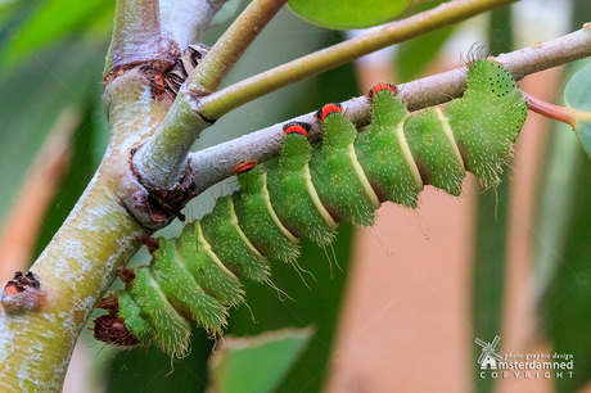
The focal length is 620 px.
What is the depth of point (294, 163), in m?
0.12
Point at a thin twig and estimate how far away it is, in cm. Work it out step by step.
Location: (551, 109)
Opposite edges: (523, 96), (576, 121)
Apparent size = √((576 − 523)² + (121 − 96)²) = 59 px
Physical size ≈ 1.0 cm
Depth = focal length × physical size / apparent size = 620 × 1.0 / 59 = 10.5 cm
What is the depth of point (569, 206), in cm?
15.7
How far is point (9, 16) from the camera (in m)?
0.16
